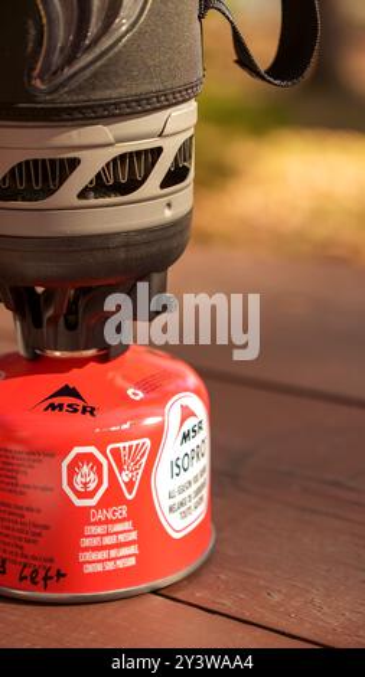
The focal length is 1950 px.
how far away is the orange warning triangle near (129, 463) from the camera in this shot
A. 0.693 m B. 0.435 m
A. 0.693 m
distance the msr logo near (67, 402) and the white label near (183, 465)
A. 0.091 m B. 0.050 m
B. 0.050 m
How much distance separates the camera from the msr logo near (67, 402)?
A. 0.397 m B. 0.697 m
B. 0.697 m
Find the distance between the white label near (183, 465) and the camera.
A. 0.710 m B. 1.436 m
A. 0.710 m
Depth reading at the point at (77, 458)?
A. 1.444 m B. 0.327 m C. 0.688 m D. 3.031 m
C. 0.688 m
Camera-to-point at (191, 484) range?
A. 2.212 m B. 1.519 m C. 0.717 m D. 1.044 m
C. 0.717 m
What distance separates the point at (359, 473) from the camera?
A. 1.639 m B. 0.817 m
B. 0.817 m
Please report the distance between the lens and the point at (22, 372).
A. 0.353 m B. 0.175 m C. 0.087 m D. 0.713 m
D. 0.713 m
